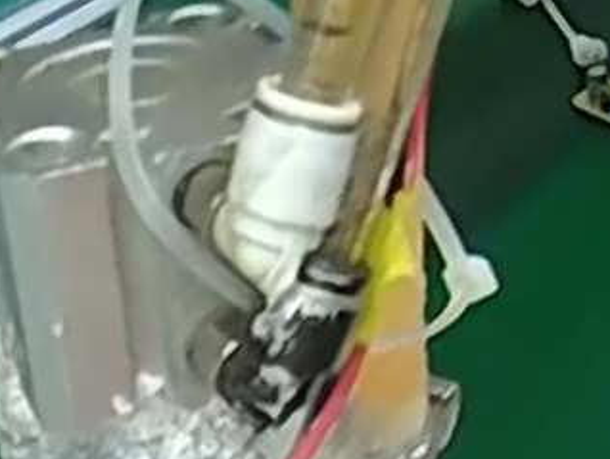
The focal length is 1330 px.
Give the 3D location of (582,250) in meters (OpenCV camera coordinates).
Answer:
(0.146, 0.011, 0.703)

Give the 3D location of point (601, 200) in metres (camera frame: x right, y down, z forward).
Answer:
(0.150, -0.015, 0.672)

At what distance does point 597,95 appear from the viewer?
2.126 feet

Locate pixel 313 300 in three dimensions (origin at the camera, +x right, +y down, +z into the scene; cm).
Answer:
(0.1, 0.7, 12.7)

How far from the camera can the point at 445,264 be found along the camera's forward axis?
178 millimetres

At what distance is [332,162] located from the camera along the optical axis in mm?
118

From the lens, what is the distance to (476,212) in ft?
2.385

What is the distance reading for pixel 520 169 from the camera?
69.9 cm

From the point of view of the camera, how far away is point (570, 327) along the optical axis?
0.748 metres

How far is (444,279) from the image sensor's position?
0.178 meters

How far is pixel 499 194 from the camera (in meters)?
0.714

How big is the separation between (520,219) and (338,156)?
0.607 m

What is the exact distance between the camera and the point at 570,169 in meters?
0.673

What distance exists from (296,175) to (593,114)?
1.818ft
